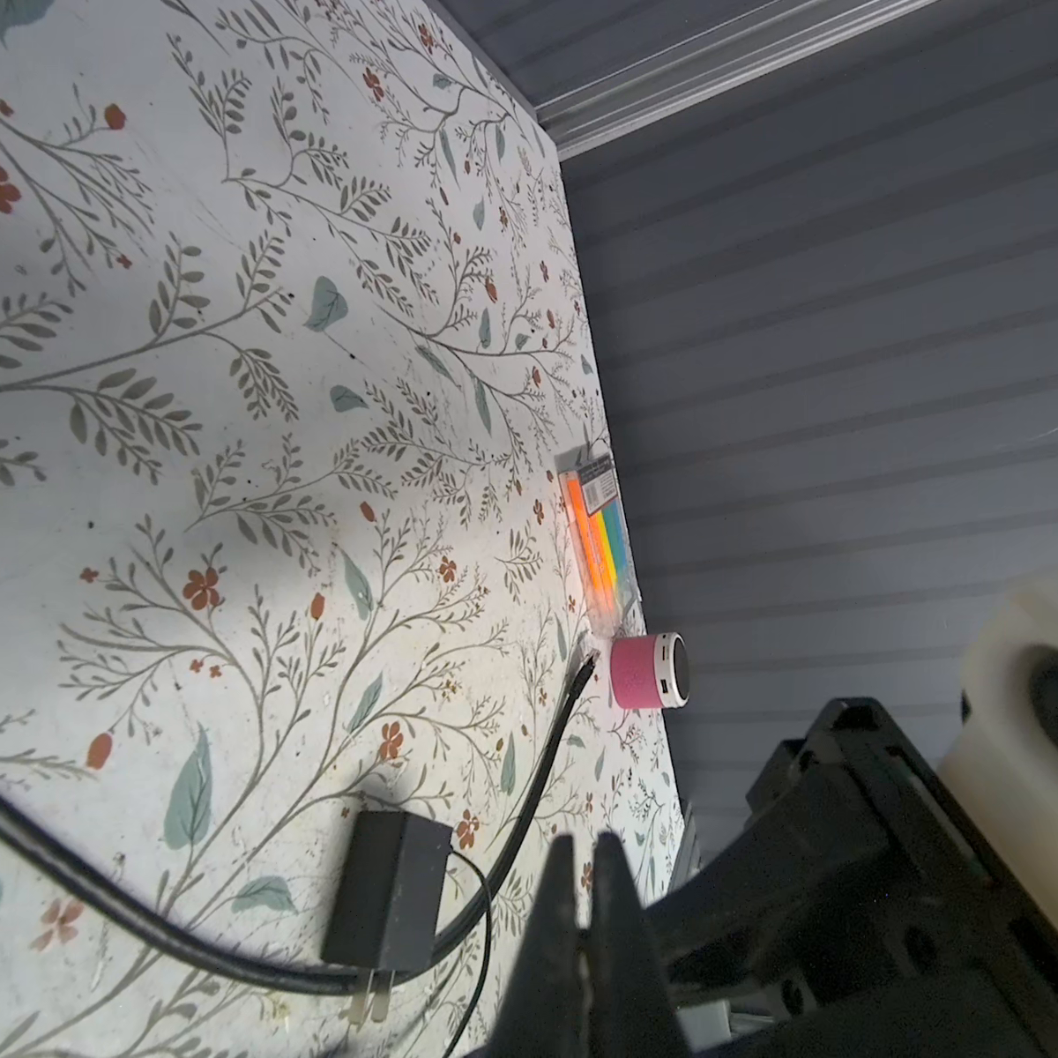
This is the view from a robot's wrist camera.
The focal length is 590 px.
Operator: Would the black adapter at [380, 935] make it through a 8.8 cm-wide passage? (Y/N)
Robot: Y.
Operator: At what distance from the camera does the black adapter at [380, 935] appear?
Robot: It's 21.3 cm away.
